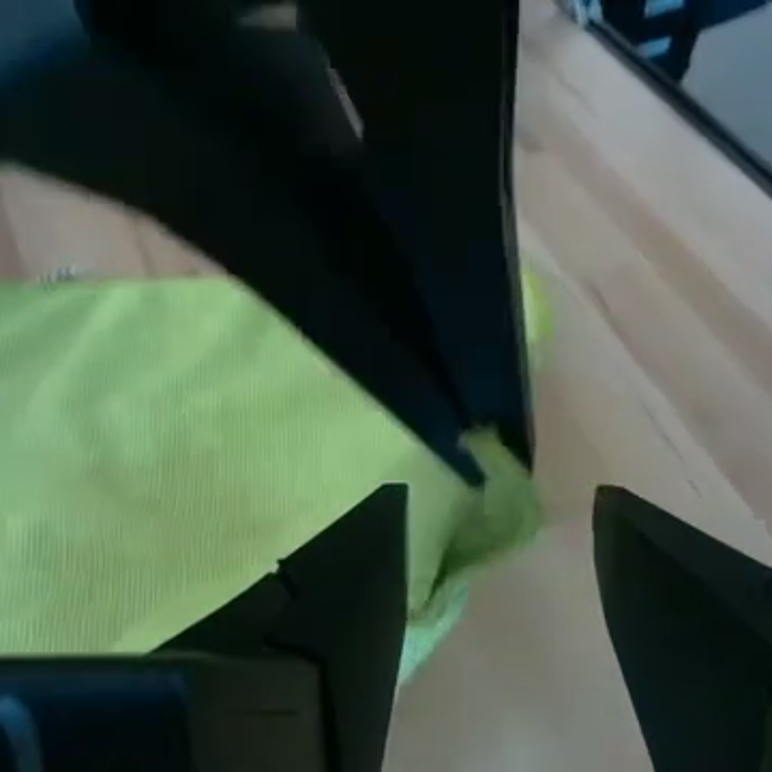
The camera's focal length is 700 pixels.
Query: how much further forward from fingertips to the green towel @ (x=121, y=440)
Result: 17.0cm
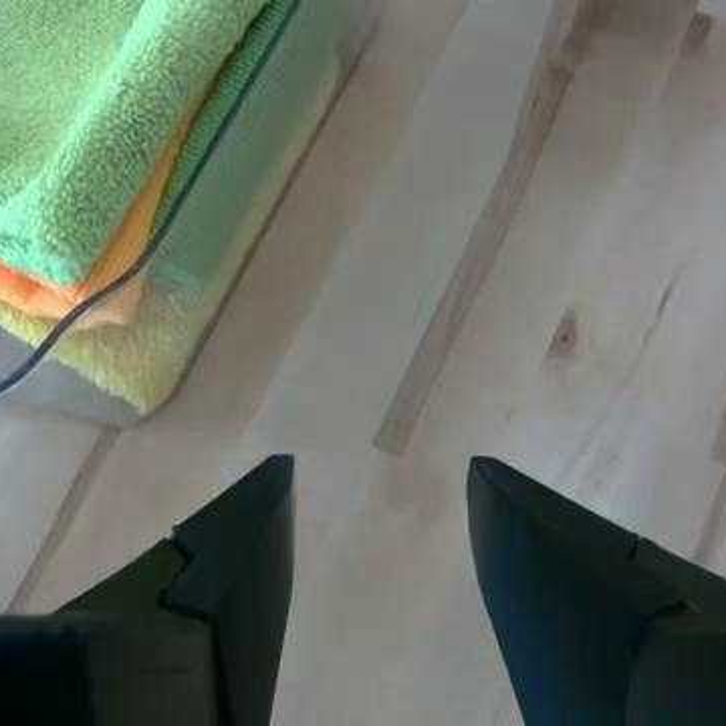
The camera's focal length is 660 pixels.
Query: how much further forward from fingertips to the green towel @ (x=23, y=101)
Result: 11.4cm
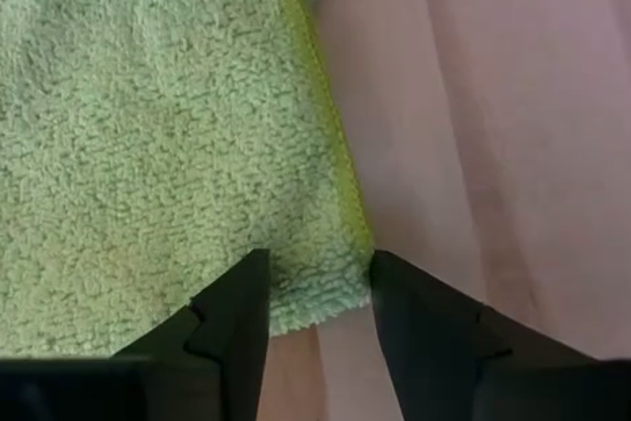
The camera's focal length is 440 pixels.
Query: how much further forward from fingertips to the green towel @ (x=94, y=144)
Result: 1.9cm
